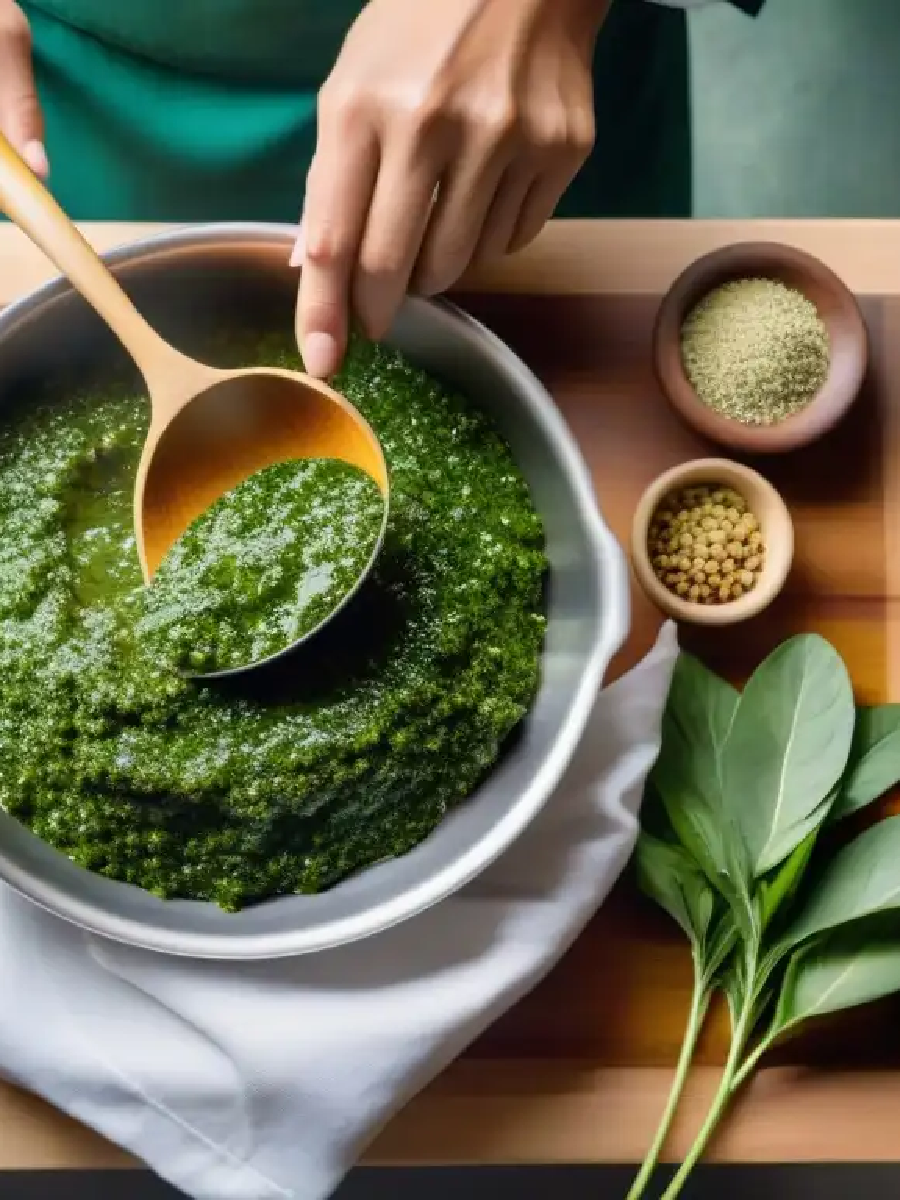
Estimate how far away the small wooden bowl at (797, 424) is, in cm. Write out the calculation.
Endpoints: (652, 347), (868, 347)
Real size ≈ 7.6 cm
Apparent size = 868 - 652 = 216 px
Focal length ≈ 1890 px
Distance from the camera = focal length * real size / apparent size = 1890 * 7.6 / 216 = 66.5 cm
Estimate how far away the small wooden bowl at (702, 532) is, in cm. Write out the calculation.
Endpoints: (711, 457), (712, 627)
Real size ≈ 5.9 cm
Apparent size = sqrt((712 - 711)^2 + (627 - 457)^2) = 170 px
Distance from the camera = focal length * real size / apparent size = 1890 * 5.9 / 170 = 65.6 cm
